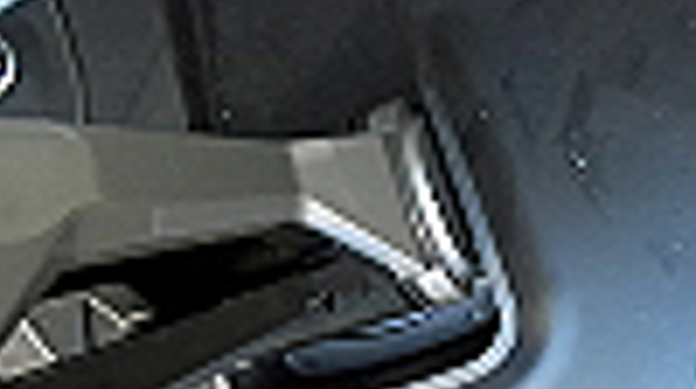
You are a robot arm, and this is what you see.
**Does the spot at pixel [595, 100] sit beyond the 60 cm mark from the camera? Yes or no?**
no

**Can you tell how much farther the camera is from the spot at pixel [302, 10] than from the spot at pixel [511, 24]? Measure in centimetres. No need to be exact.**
10 cm

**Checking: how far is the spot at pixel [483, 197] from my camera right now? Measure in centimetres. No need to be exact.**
39 cm

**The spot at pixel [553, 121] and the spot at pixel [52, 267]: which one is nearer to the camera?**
the spot at pixel [52, 267]

